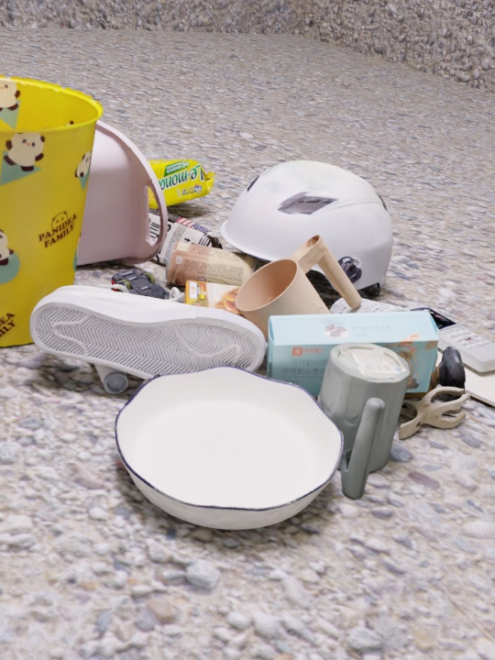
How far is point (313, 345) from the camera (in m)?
0.858
